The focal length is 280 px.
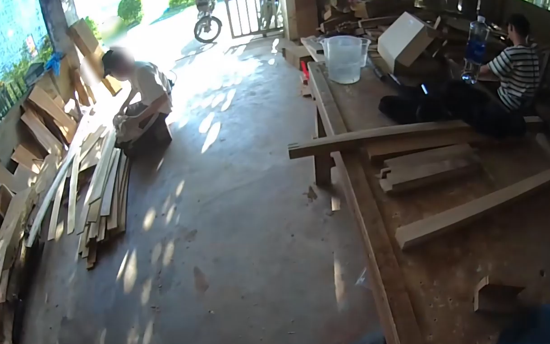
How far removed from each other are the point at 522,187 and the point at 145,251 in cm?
168.0

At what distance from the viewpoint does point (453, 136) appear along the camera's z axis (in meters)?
0.665

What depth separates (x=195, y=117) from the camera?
228.4 centimetres

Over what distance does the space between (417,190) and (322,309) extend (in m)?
0.681

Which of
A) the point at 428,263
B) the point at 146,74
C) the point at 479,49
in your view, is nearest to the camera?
the point at 428,263

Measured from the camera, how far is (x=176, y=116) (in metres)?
2.303

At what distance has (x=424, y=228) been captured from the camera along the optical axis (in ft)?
1.656

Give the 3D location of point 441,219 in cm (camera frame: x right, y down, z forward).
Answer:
(35.0, 9.5, 50.7)

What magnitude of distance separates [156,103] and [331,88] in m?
1.419

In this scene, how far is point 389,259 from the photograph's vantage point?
1.602 feet

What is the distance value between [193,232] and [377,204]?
106.1cm

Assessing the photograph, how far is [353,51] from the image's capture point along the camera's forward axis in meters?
0.952

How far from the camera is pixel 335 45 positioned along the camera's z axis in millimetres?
964

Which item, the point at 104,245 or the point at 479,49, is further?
the point at 104,245

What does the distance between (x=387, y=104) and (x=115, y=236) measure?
5.309 feet

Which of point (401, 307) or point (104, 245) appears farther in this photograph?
point (104, 245)

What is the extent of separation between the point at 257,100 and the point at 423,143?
5.925ft

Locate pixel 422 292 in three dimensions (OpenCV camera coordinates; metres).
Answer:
(0.273, 0.227, 0.435)

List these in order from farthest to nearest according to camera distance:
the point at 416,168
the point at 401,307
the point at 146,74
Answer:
the point at 146,74, the point at 416,168, the point at 401,307

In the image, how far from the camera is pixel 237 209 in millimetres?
1444

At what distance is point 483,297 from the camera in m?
0.377

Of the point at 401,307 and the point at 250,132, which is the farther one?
the point at 250,132

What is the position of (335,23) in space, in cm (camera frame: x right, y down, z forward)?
(60.2, -165.8, 272.4)
